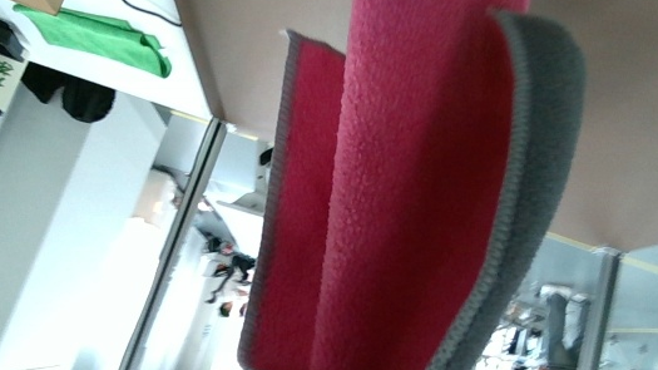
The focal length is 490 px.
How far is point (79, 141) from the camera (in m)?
2.415
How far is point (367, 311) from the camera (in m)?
0.157
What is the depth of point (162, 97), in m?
1.267
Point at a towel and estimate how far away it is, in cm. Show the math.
Position in the image: (103, 35)
Edge pixels: (18, 12), (162, 54)
Size in pixels = sqrt((162 - 18)**2 + (54 - 12)**2) = 150 px
Actual size ~ 32.6 cm
Distance = focal length * actual size / size in pixels = 490 * 32.6 / 150 = 106.5 cm
